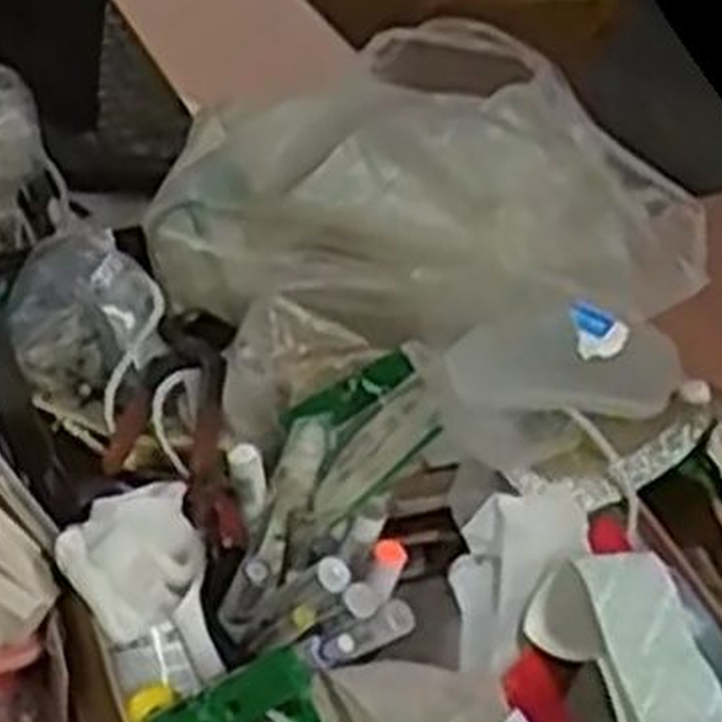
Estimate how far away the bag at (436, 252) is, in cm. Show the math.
Opposite edges: (187, 138), (678, 384)
Physical size ≈ 30.1 cm
Size in the image = √((678 - 187)² + (384 - 138)²) = 549 px
Focal length ≈ 1420 px
Depth = focal length · physical size / size in the image = 1420 · 30.1 / 549 = 77.9 cm
